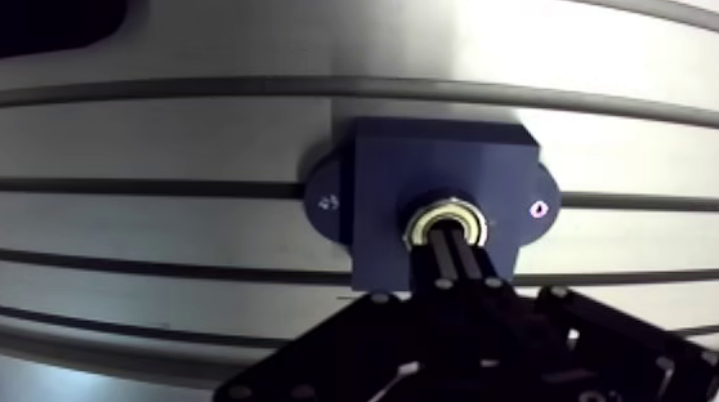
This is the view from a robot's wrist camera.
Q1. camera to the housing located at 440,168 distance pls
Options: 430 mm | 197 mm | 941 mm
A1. 197 mm

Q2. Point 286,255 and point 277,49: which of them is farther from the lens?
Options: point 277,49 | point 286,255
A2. point 286,255

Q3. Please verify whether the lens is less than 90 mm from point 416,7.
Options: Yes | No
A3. No

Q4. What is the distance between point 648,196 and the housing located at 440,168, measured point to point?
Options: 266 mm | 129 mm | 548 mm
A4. 129 mm

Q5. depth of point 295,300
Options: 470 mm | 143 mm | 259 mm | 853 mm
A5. 259 mm

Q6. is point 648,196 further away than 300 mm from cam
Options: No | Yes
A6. No

